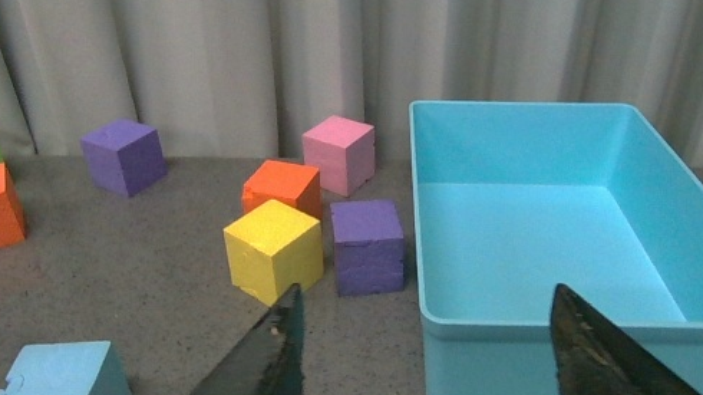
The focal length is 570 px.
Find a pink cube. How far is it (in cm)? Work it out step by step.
Location: (337, 145)
Edges: (338, 117), (338, 193)
Size in pixels = 193 − 117 = 76 px
True size ≈ 9.1 cm
Depth = focal length × true size / size in pixels = 570 × 9.1 / 76 = 68.2 cm
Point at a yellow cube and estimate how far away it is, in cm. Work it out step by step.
Location: (274, 249)
Edges: (230, 271), (320, 229)
Size in pixels = √((320 − 230)² + (271 − 229)²) = 99 px
True size ≈ 8.8 cm
Depth = focal length × true size / size in pixels = 570 × 8.8 / 99 = 50.7 cm
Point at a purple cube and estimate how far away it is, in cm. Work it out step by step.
Location: (125, 157)
Edges: (113, 121), (137, 193)
Size in pixels = √((137 − 113)² + (193 − 121)²) = 76 px
True size ≈ 9.1 cm
Depth = focal length × true size / size in pixels = 570 × 9.1 / 76 = 68.2 cm
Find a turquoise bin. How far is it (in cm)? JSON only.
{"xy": [538, 196], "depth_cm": 63.9}
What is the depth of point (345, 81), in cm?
67.8
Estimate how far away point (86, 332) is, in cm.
46.9
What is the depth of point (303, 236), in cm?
48.2
